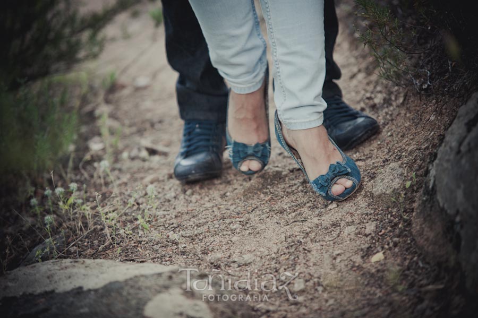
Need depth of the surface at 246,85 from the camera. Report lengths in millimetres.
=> About 942 mm
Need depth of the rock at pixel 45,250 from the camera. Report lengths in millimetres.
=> About 909 mm
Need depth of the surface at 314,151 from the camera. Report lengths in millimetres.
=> About 874 mm
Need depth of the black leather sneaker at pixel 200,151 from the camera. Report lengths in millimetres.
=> About 1078 mm
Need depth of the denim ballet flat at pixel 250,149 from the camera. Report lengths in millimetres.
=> About 991 mm
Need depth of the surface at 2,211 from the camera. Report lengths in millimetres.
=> About 1157 mm
